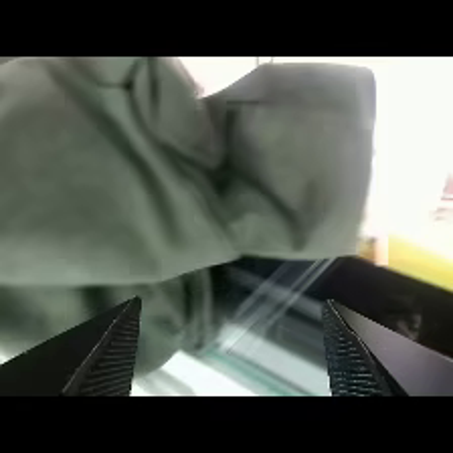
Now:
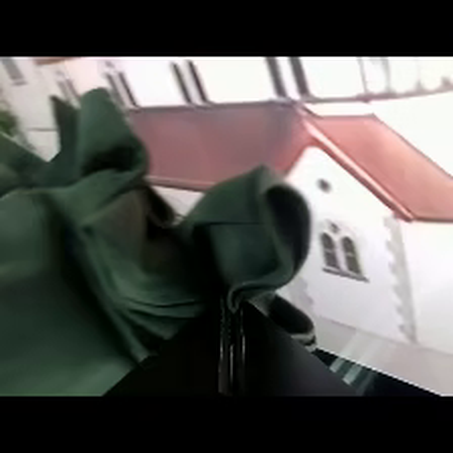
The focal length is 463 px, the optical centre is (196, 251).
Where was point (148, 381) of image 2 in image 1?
on the gripper
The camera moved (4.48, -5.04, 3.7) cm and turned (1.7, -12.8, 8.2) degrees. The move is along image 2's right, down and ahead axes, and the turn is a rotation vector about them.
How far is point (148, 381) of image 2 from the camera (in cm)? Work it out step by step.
Match in image 1: it moves with the camera, so can't triangulate
Depth by eye ≈ 10.8 cm
